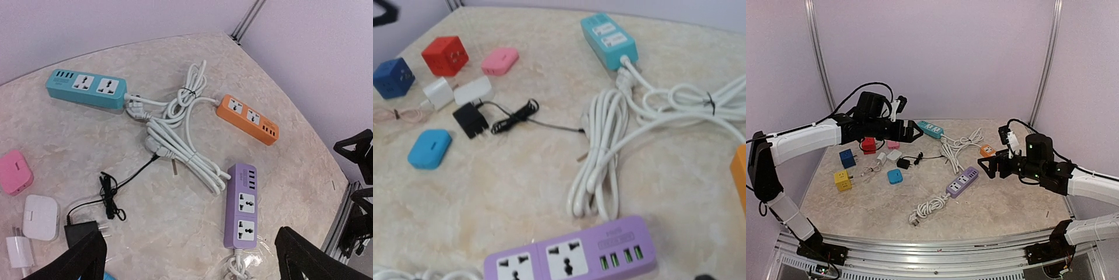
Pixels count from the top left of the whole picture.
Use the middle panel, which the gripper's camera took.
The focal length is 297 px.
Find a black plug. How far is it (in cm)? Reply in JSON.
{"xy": [470, 120], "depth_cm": 41.9}
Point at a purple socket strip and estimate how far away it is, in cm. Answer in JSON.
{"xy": [570, 256], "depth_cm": 25.7}
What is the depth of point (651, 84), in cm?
41.8
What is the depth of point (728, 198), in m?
0.283
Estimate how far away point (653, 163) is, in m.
0.334
